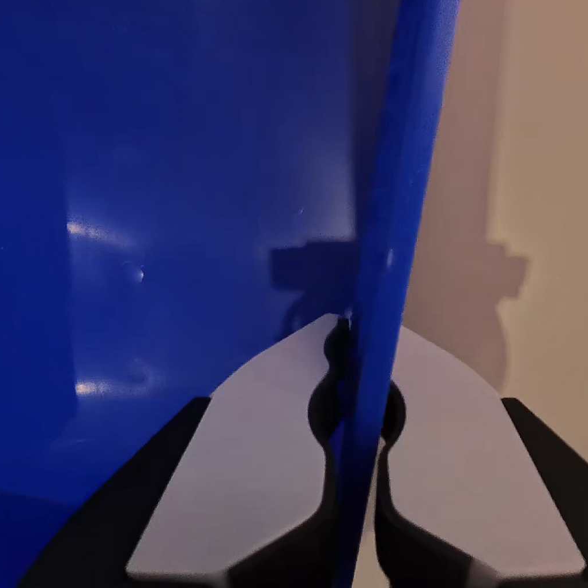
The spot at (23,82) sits 19.6cm from the camera.
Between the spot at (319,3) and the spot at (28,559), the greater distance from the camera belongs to the spot at (28,559).
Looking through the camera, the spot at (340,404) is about 11.5cm away.
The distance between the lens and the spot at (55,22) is 18.7cm.
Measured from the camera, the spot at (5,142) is 20.3cm away.
